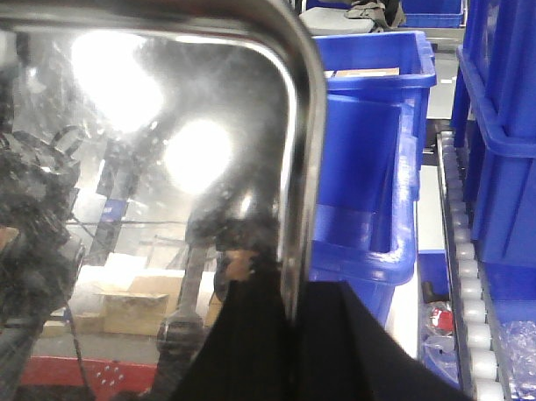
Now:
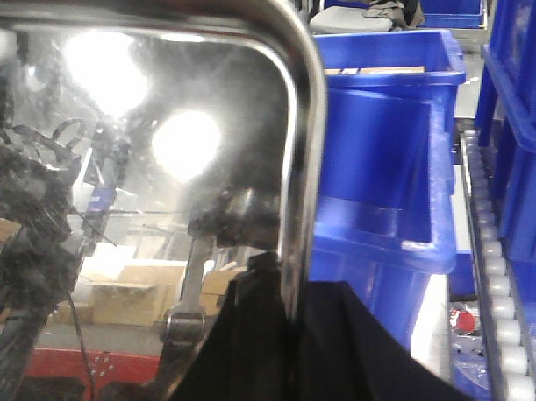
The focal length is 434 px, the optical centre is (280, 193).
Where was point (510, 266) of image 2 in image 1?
[483, 268]
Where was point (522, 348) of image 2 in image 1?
[492, 352]
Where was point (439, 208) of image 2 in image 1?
[403, 215]
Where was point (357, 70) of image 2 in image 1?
[333, 73]
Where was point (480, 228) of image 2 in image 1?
[454, 230]
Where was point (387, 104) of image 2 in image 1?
[359, 108]
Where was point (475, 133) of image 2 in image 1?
[451, 134]
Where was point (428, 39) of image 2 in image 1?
[403, 41]
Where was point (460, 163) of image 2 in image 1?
[437, 164]
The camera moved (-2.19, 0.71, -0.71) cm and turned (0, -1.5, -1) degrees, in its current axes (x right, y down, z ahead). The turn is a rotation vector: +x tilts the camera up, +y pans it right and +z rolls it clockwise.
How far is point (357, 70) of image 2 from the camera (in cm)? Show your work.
Match in image 1: (333, 73)
Lens distortion: small
With the camera's turn undone = (333, 73) rotated by (0, 1.5, 1) degrees = (347, 74)
Disparity in x = 347 - 357 = -10 px
Pixels from centre = 347 - 280 = 67 px
Depth = (focal length × move right - pixels from centre × move ahead) / disparity = (434 × (-2.19) - 67 × (-0.71)) / (-10) = (-950.46 - (-47.57)) / (-10) = -902.89 / (-10) = 90.3 cm
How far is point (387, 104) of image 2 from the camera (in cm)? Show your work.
Match in image 1: (359, 108)
Lens distortion: small
With the camera's turn undone = (359, 108) rotated by (0, 1.5, 1) degrees = (372, 109)
Disparity in x = 372 - 387 = -15 px
Pixels from centre = 372 - 280 = 92 px
Depth = (focal length × move right - pixels from centre × move ahead) / disparity = (434 × (-2.19) - 92 × (-0.71)) / (-15) = (-950.46 - (-65.32)) / (-15) = -885.14 / (-15) = 59.0 cm
